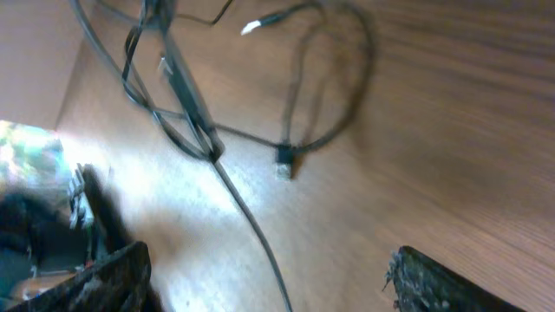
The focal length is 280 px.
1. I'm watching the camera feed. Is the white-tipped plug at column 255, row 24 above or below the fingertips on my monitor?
above
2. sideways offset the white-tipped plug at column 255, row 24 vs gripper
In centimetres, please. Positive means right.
-2.2
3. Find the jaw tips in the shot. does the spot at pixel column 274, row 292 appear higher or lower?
lower
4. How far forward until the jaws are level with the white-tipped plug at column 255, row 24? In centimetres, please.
24.9
